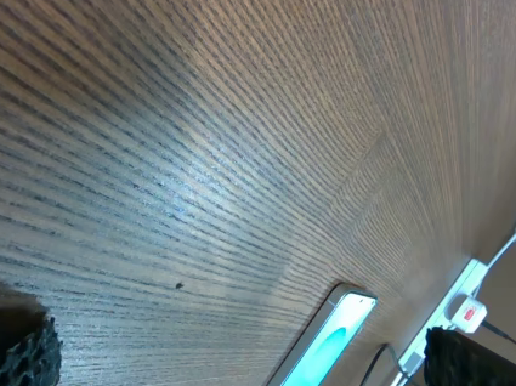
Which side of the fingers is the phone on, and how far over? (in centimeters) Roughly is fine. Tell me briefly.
Approximately 5 cm right.
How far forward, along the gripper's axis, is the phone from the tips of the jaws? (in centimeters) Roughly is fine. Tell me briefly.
Estimated 11 cm.
